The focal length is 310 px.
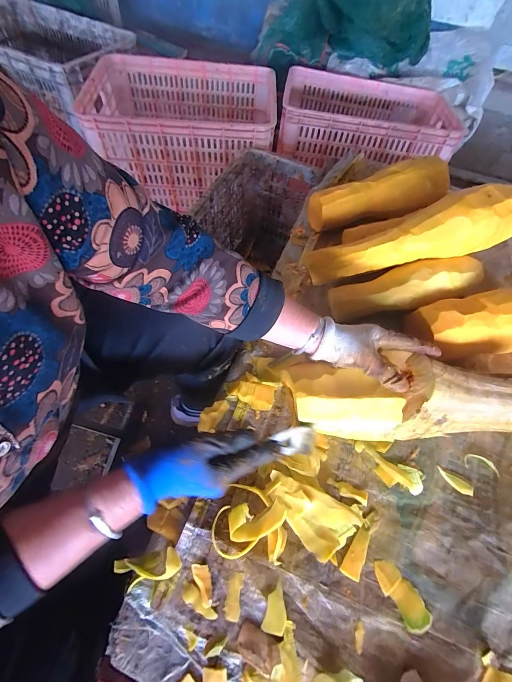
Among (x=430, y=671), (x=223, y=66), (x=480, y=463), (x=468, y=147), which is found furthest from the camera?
(x=468, y=147)

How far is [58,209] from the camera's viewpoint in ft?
0.697

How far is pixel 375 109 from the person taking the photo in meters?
1.069

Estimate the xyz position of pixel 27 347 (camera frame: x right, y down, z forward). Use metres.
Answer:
(-0.177, 0.005, 0.241)

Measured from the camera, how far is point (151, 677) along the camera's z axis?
35.2cm

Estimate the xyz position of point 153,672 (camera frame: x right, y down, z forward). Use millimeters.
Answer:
(-117, 378, 354)

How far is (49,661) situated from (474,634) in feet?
1.548

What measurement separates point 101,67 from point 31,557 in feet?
3.841

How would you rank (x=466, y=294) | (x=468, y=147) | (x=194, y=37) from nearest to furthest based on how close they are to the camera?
(x=466, y=294) → (x=468, y=147) → (x=194, y=37)

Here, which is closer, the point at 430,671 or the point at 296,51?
the point at 430,671

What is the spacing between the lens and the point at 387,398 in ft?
1.239

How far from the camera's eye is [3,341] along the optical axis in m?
0.221

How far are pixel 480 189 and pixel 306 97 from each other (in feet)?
2.725

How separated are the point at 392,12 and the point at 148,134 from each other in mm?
881

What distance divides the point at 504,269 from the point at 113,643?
0.879 metres

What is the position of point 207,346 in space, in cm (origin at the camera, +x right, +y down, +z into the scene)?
(-6.7, 0.7, 42.8)

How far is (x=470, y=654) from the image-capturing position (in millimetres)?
364

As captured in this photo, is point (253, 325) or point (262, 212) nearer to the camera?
point (253, 325)

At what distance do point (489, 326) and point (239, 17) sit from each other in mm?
1786

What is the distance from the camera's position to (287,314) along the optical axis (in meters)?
0.374

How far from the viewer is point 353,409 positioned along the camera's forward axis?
37.4 cm

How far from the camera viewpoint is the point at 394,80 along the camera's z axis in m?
1.046
